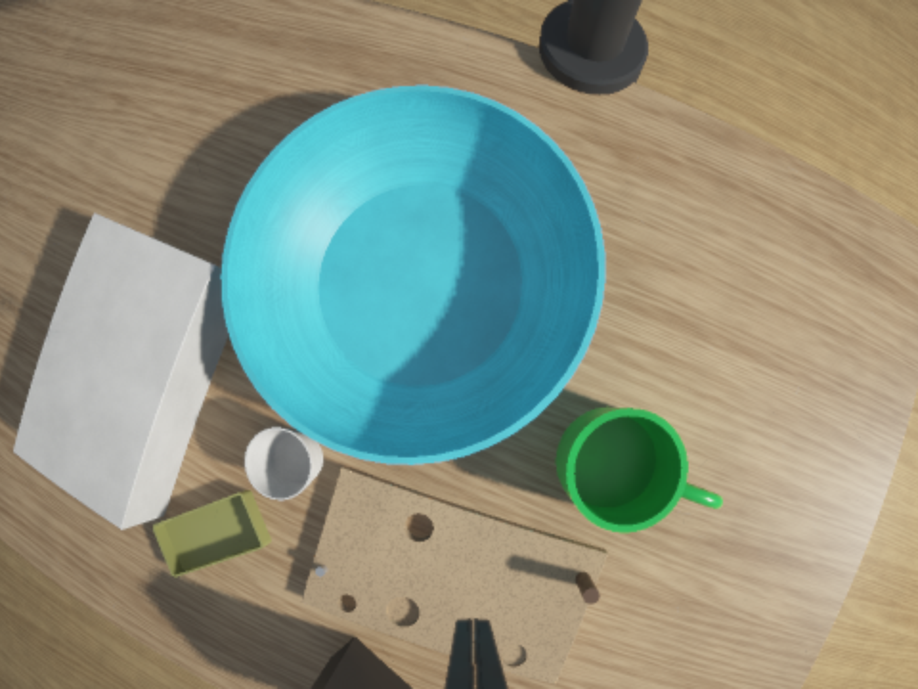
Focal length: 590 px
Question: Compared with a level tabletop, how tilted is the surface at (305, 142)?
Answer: 76°.

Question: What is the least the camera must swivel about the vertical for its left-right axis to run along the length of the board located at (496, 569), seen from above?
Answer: 18°.

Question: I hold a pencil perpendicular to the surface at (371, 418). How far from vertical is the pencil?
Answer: 50°.

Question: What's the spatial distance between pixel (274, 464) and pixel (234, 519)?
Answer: 6 cm.

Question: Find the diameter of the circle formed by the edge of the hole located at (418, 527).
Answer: 2 cm.

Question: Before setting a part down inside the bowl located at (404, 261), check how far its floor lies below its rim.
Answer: 7 cm.

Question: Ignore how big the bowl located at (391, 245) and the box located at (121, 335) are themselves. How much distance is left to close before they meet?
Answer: 1 cm.

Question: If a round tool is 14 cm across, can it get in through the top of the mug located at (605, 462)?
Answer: No.

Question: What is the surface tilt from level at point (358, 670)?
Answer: 90°.

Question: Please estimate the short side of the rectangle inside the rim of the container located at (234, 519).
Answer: 4 cm.

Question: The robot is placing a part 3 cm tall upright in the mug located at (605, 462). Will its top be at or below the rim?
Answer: Yes.

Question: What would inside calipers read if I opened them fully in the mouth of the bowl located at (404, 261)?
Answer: 24 cm.

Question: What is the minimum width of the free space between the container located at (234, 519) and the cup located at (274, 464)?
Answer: 3 cm.

